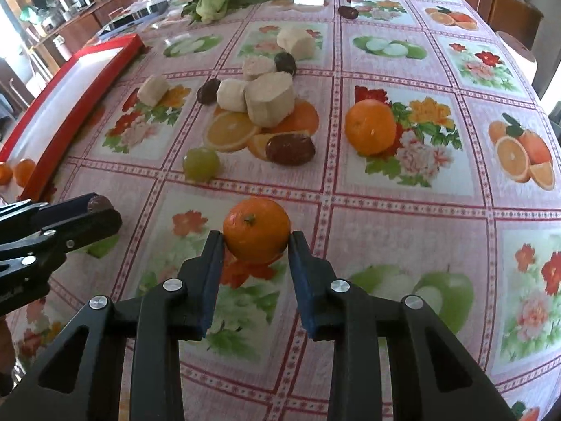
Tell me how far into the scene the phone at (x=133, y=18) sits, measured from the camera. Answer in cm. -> The camera is 42.0 centimeters from the phone at (x=133, y=18).
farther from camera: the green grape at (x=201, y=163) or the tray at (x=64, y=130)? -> The tray, by depth.
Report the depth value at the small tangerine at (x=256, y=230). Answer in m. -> Maybe 0.108 meters.
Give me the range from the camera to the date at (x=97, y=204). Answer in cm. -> 14.6 centimeters.
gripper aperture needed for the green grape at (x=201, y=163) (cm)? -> Looks like 2.6 centimeters.
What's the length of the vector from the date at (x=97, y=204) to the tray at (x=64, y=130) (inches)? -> Approximately 5.8 inches.
